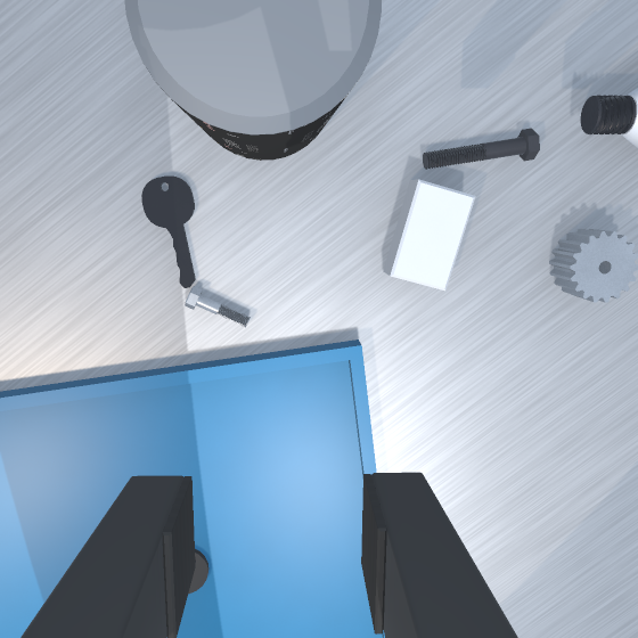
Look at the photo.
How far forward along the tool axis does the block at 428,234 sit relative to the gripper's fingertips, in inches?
6.7 inches

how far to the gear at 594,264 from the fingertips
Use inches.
8.8 inches

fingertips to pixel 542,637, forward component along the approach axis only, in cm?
19.4 centimetres

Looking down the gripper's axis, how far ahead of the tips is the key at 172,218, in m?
0.182 metres

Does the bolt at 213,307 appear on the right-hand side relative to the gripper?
no

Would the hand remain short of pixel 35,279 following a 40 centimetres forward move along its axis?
no

